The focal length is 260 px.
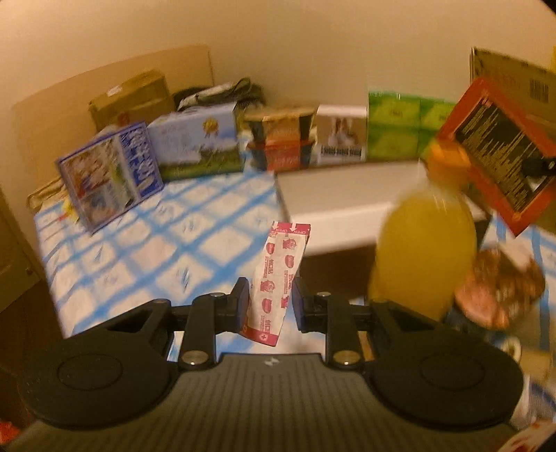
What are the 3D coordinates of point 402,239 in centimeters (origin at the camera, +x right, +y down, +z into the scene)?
(9.2, 1.3, 16.5)

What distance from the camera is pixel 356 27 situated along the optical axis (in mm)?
906

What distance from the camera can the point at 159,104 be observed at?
41.23 inches

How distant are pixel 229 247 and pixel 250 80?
1218 millimetres

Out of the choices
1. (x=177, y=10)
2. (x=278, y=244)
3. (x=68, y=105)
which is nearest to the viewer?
(x=278, y=244)

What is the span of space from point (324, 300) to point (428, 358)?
5.6cm

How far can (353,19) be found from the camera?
88.7 centimetres

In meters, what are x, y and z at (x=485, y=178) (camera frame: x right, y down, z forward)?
(0.229, -0.044, 0.204)

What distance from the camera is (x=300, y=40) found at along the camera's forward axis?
111.0 centimetres

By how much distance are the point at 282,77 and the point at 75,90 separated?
44.99 inches

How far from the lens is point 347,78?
43.08 inches

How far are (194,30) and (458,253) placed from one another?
190.9 cm

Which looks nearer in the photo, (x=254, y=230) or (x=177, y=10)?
(x=254, y=230)

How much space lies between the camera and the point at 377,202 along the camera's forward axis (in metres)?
0.560

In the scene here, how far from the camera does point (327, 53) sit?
107.2 cm

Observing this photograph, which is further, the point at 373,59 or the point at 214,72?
the point at 214,72

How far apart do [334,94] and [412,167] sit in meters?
0.848

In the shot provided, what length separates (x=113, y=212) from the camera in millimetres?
625

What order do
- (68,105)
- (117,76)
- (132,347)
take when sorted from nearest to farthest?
1. (132,347)
2. (68,105)
3. (117,76)

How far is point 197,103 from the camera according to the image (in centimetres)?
123.5

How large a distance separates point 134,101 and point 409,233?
1332mm

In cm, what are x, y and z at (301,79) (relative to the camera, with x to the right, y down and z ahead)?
(16.1, -75.6, 124.3)

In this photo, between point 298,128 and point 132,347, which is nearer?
point 132,347
